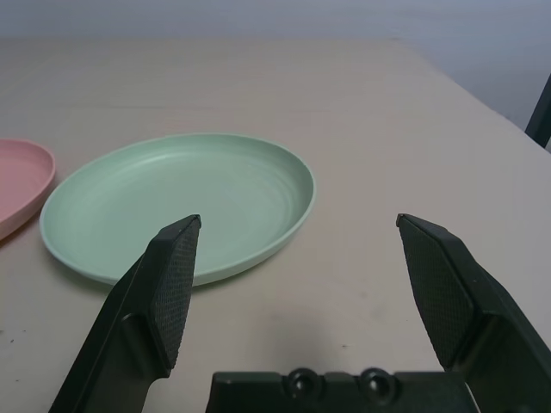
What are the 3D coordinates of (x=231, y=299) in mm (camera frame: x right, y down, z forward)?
(-24, 57, 204)

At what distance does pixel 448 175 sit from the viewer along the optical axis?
30.8cm

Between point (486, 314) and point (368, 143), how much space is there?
307 millimetres

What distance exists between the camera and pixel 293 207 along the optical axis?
0.26 metres

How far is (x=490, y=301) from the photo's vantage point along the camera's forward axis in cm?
7.6

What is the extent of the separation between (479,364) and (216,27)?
786mm

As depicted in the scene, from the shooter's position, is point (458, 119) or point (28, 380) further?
point (458, 119)

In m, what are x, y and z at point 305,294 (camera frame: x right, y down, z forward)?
(0.021, 0.054, 0.207)

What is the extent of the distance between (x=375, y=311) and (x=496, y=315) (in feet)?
0.42

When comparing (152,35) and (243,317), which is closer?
(243,317)

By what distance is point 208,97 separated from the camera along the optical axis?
1.568 ft

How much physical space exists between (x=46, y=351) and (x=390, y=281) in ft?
0.65

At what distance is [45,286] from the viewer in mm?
212

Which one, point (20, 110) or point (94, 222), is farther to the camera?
point (20, 110)

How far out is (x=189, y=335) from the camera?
0.603 feet

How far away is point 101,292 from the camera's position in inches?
8.22

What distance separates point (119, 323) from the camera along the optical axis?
7.5 cm

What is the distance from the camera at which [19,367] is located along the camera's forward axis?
6.65 inches

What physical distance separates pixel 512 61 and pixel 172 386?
0.89 m

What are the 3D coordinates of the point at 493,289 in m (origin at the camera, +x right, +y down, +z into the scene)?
(0.052, 0.020, 0.079)

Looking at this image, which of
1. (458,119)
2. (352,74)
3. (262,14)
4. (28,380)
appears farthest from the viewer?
(262,14)

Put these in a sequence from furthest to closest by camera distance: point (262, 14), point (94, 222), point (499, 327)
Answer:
point (262, 14)
point (94, 222)
point (499, 327)

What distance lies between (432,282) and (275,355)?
0.11 metres
